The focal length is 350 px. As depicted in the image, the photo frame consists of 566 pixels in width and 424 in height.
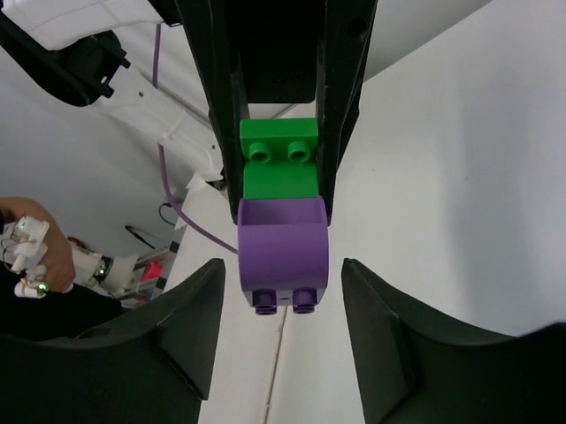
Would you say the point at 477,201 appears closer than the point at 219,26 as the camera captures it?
No

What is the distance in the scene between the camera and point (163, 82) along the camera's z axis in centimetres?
85.1

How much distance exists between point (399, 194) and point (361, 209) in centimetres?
6.4

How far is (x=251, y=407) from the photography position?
485 millimetres

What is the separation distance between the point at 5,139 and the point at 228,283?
1.126 metres

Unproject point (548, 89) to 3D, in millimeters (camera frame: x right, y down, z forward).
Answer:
(280, -137, 372)

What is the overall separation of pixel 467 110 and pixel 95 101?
46.0cm

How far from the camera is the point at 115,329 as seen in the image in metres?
0.076

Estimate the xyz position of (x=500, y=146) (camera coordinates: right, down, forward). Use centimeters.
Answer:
(23.6, -7.9, 38.6)

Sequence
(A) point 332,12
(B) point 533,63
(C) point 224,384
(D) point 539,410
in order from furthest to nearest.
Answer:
(C) point 224,384 > (B) point 533,63 > (A) point 332,12 > (D) point 539,410

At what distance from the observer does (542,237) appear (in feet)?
1.023

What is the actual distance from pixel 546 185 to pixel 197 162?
423mm

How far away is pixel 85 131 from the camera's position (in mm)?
1161

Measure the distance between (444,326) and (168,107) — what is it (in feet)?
1.536

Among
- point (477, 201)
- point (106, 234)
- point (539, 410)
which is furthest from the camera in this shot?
point (106, 234)

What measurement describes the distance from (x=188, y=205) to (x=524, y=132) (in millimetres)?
913

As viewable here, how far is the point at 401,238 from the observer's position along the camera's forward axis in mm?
430

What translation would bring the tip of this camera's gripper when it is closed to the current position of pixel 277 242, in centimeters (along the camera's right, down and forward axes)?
(-0.1, -1.2, -2.7)

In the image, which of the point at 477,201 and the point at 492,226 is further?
the point at 477,201

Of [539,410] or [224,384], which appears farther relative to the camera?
[224,384]

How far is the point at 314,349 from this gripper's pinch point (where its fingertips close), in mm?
343

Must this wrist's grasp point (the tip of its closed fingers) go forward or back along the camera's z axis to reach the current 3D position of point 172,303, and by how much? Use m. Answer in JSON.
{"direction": "back", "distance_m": 0.055}

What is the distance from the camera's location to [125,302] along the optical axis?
1.122 metres

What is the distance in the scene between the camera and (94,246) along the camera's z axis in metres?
2.066

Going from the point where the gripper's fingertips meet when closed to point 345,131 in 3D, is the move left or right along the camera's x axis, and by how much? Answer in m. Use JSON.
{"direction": "right", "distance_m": 0.030}

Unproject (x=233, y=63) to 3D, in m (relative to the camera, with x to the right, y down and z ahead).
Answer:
(-0.023, -0.063, 0.142)

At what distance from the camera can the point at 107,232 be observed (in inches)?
74.31
